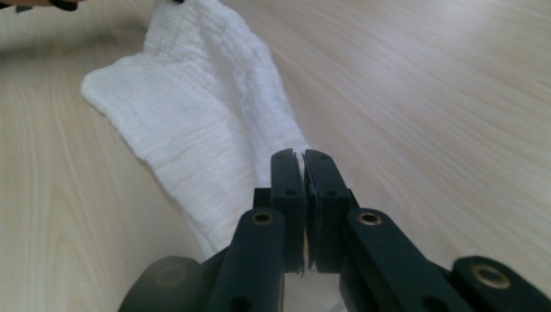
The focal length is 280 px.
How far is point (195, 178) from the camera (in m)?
0.186
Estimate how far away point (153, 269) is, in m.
0.058
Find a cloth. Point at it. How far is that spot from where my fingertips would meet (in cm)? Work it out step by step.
Where the fingertips would meet: pixel (297, 177), depth: about 11.2 cm
Cloth: pixel (190, 96), depth: about 23.6 cm
Ahead = object depth - fingertip depth = 23.6 - 11.2 = 12.4 cm
Right of the fingertips: about -7.9 cm
Down from the fingertips: about -5.8 cm
Straight-line distance = sqrt(ahead^2 + right^2 + down^2) = sqrt(12.4^2 + (-7.9)^2 + (-5.8)^2) = 15.8 cm
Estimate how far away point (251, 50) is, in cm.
18.8
